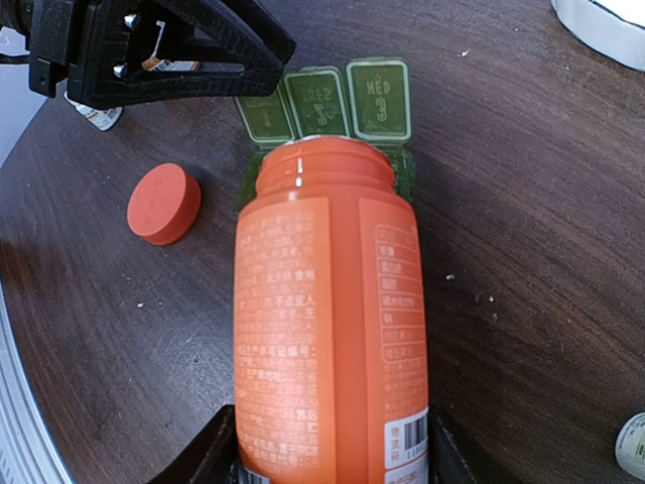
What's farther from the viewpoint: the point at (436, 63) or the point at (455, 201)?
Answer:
The point at (436, 63)
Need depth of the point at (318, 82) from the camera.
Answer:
5.5 in
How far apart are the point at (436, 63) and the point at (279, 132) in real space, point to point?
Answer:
4.6 in
